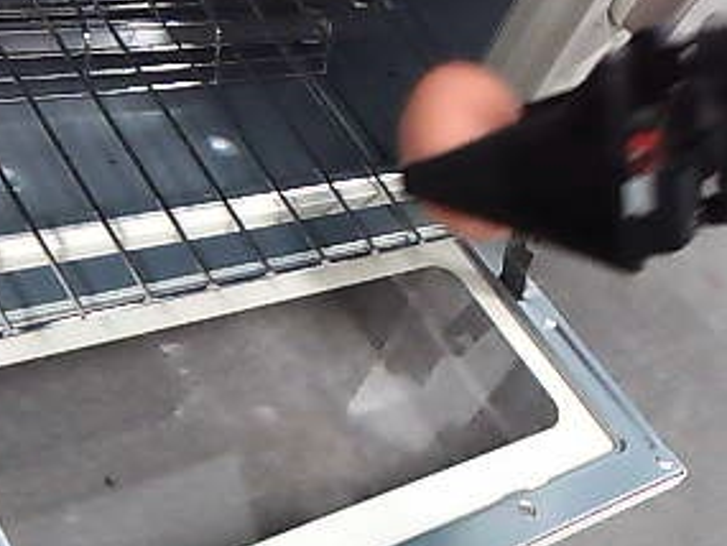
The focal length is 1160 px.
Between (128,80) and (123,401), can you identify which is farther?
(128,80)

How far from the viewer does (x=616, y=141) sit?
1.104ft

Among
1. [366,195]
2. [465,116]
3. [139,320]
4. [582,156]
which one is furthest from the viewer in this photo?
[366,195]

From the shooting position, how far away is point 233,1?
59.7cm

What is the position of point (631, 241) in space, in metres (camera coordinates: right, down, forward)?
(0.079, -0.009, 0.344)

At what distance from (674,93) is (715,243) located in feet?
1.168

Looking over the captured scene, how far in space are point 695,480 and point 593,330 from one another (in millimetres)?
91

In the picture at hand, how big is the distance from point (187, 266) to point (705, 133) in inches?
7.96

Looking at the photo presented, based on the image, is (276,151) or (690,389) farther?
(690,389)

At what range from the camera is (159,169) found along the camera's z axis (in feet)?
1.626

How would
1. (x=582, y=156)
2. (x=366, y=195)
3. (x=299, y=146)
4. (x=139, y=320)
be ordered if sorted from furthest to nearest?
1. (x=299, y=146)
2. (x=366, y=195)
3. (x=139, y=320)
4. (x=582, y=156)

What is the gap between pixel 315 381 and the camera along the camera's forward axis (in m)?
0.476

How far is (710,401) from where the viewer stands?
570mm

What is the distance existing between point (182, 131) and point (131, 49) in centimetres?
5.5

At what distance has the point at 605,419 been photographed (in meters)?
0.463

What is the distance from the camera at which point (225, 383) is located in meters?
0.457

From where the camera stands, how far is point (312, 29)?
0.588 meters

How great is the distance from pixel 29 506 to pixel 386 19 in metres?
0.281

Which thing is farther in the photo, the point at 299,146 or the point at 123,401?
the point at 299,146

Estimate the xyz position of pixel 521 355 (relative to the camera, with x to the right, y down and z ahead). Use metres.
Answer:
(0.066, 0.034, 0.480)

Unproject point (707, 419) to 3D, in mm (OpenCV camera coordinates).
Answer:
(169, 72, 560)

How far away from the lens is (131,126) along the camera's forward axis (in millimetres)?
509

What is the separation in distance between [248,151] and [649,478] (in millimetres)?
225
